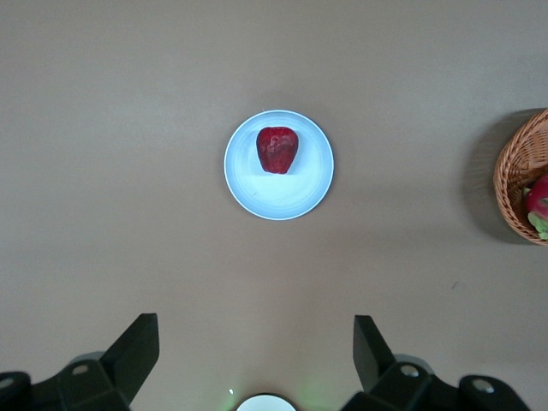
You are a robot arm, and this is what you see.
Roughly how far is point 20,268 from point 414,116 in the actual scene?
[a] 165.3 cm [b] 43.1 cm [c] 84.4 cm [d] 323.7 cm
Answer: c
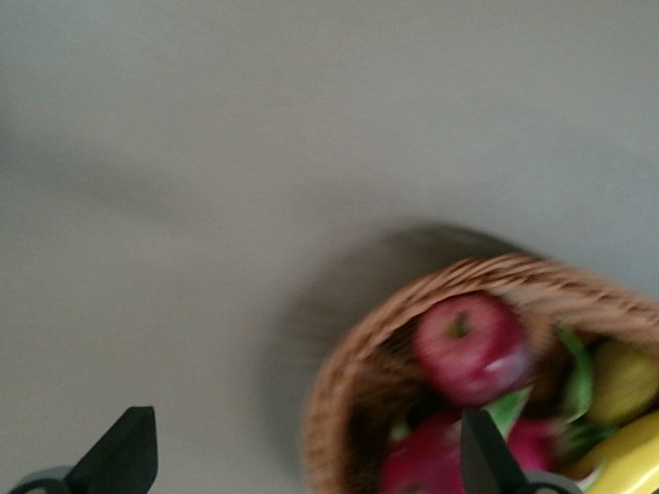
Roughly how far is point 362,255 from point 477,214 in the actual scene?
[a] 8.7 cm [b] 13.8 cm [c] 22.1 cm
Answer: a
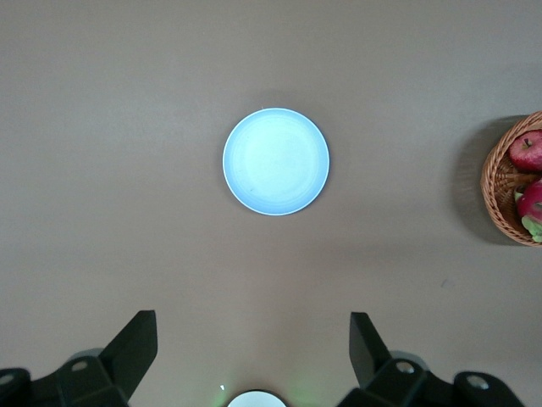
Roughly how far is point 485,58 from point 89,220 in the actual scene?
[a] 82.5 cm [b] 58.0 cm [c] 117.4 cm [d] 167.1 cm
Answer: a
